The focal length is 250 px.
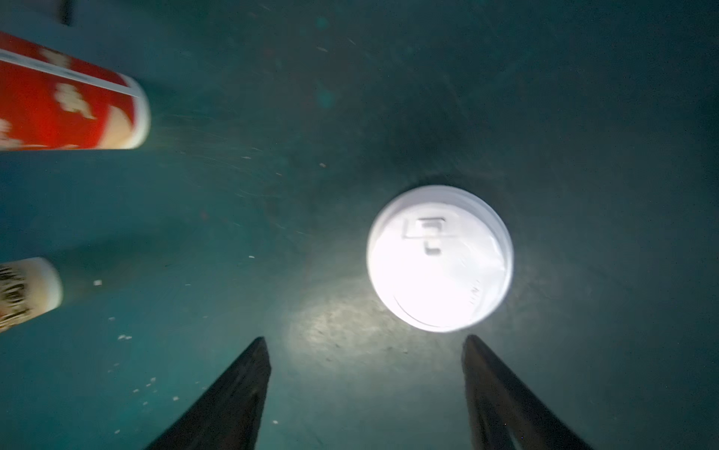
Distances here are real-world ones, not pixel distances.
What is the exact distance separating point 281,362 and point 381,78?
22.6 cm

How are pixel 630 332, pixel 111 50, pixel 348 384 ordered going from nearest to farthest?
pixel 630 332 < pixel 348 384 < pixel 111 50

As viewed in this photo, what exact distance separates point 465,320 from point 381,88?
15.3 centimetres

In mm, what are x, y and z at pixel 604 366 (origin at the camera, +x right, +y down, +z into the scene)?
(150, 85, 153)

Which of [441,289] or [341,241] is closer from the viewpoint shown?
[441,289]

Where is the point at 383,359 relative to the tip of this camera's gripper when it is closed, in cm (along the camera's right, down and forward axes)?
(1.9, 5.1, 9.8)

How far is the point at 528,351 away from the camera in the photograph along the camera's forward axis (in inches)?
6.47

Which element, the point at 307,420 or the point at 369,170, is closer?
the point at 369,170

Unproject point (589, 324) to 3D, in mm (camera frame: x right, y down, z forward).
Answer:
(141, 61, 153)

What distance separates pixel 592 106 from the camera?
140mm

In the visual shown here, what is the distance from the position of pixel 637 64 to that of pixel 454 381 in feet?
0.68

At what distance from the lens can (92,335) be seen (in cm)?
28.8

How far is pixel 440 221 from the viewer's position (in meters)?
0.15

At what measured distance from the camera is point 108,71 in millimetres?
202

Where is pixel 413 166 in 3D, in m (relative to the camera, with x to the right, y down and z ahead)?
(0.038, -0.032, 0.170)

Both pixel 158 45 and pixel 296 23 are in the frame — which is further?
pixel 158 45

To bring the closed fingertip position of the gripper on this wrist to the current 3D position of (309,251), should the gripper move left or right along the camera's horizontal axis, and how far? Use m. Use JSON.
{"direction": "left", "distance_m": 0.039}

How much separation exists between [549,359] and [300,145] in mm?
216

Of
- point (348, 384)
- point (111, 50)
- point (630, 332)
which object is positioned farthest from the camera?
point (111, 50)

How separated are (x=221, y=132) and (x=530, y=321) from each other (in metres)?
0.26

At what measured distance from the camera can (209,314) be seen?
0.24m

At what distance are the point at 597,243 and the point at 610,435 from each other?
0.11 m

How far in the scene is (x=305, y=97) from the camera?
0.605ft

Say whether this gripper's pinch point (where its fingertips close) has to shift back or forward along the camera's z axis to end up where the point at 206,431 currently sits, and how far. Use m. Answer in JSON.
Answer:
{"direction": "back", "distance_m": 0.034}

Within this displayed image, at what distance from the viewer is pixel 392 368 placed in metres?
0.19

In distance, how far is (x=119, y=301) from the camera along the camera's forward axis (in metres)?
0.27

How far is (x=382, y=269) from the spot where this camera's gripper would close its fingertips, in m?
0.08
